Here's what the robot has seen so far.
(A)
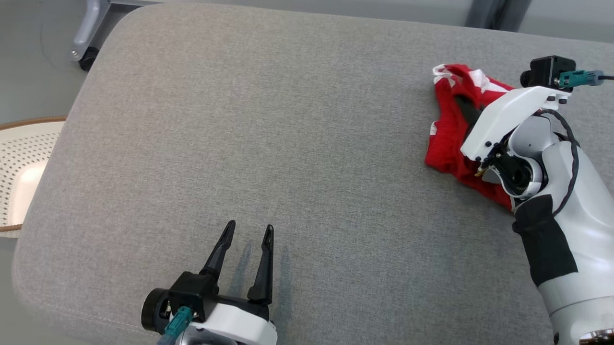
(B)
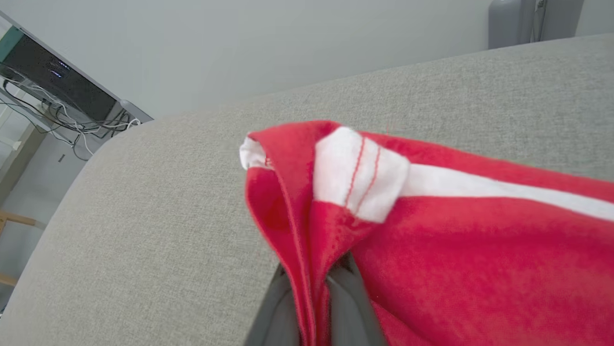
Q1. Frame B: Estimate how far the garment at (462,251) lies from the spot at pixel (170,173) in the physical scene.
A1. 281 mm

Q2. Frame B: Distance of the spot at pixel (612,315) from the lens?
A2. 89 mm

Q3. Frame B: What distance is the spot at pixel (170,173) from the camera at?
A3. 301 mm

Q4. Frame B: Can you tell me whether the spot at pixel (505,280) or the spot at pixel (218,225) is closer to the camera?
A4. the spot at pixel (505,280)

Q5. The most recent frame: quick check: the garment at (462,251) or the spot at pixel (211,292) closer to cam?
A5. the garment at (462,251)

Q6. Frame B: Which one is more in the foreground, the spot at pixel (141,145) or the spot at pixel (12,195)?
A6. the spot at pixel (141,145)

